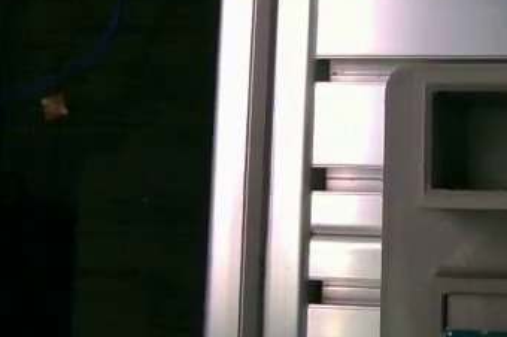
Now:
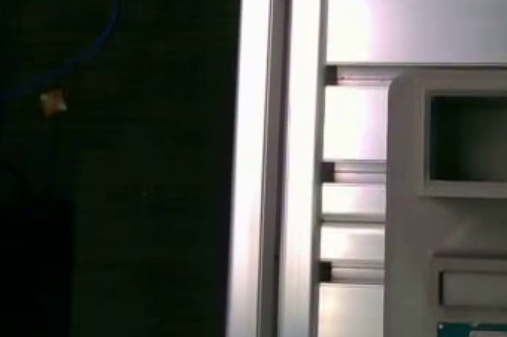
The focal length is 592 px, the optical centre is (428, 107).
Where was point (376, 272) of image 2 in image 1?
[372, 292]
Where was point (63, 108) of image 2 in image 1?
[64, 112]
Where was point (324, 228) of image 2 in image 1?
[313, 242]
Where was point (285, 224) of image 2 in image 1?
[270, 237]
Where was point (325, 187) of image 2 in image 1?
[315, 195]
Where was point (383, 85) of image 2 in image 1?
[381, 81]
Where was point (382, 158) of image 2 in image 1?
[379, 163]
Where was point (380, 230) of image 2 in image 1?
[377, 244]
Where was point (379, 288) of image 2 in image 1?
[375, 311]
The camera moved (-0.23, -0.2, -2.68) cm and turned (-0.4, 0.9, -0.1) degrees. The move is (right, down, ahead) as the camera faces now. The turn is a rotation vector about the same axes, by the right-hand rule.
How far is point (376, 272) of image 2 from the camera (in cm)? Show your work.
Match in image 1: (372, 292)
Lens distortion: small
Without the rotation = (372, 292) rotated by (0.4, -0.9, 0.1) degrees = (362, 288)
Shift in y = 288 - 272 = 16 px
Pixels from centre = 288 - 107 = 181 px
Depth = (focal length × move down - pixels from centre × move ahead) / shift = (592 × (-0.2) - 181 × (-2.68)) / 16 = (-118.4 - (-485.08)) / 16 = 366.68 / 16 = 22.9 cm
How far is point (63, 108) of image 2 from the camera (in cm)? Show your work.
Match in image 1: (64, 112)
Lens distortion: too large to triangulate
Estimated depth ≈ 101.6 cm
